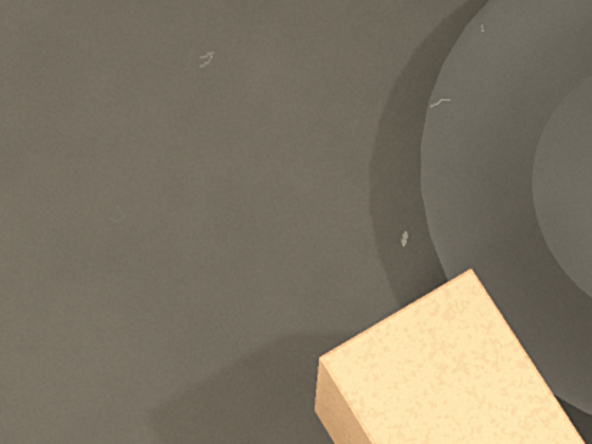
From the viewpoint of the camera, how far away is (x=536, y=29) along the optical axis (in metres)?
0.46

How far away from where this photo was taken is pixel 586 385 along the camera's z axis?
1.408 feet

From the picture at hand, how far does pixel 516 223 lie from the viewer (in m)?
0.45

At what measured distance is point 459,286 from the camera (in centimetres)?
39.0

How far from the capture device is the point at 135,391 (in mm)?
445

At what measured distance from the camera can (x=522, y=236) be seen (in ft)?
1.48

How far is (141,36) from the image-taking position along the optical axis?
0.47 metres

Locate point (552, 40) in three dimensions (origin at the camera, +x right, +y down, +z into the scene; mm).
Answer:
(69, -49, 463)

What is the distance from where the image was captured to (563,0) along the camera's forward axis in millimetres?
463

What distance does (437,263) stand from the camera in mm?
455
